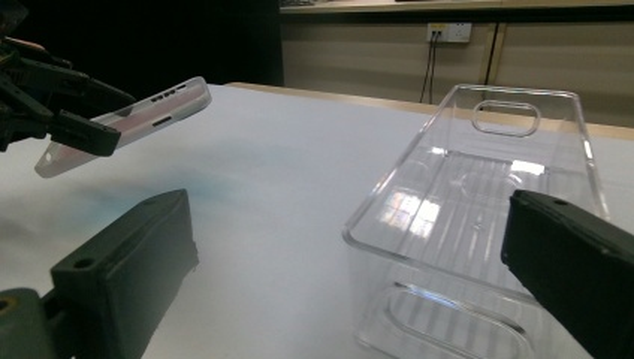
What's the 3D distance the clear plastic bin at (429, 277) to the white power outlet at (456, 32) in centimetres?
144.3
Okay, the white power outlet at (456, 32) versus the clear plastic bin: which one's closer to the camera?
clear plastic bin
